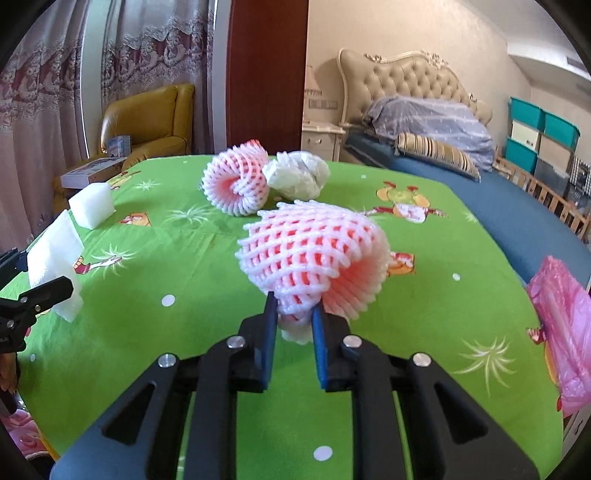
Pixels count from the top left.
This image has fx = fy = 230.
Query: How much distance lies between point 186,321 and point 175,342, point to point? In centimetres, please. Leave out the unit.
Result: 2.0
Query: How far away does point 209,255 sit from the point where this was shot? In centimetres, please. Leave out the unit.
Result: 21.3
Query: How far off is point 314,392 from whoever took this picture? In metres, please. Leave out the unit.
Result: 0.116
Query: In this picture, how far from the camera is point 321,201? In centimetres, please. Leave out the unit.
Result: 31.2
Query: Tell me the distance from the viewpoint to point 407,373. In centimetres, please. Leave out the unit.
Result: 6.3
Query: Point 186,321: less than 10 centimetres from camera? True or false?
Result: false
